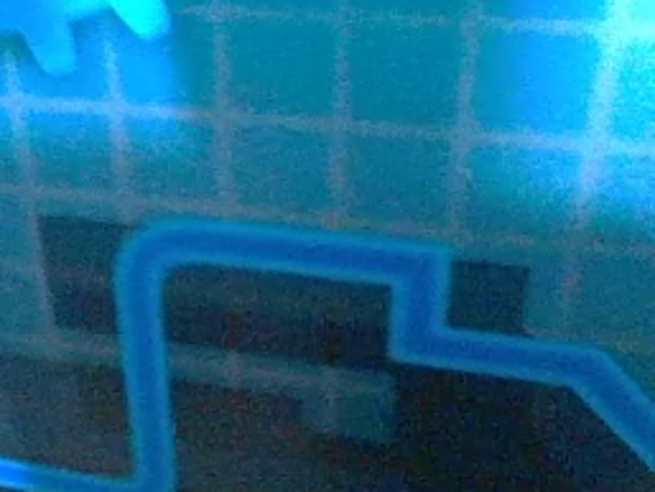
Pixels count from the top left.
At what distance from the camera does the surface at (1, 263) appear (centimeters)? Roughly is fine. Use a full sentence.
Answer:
From where the picture was taken, the surface at (1, 263) is about 37 centimeters away.
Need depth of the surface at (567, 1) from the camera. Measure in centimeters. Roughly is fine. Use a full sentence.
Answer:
From the viewpoint of this photo, the surface at (567, 1) is 29 centimeters away.
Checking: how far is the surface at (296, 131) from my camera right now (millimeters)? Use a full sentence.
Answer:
From the viewpoint of this photo, the surface at (296, 131) is 323 millimeters away.
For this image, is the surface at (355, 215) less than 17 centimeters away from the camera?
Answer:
No.
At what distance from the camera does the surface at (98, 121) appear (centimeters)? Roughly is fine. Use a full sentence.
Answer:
In camera coordinates, the surface at (98, 121) has a depth of 33 centimeters.
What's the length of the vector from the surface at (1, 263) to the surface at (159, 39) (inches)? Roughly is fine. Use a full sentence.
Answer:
The distance separating the surface at (1, 263) and the surface at (159, 39) is roughly 5 inches.
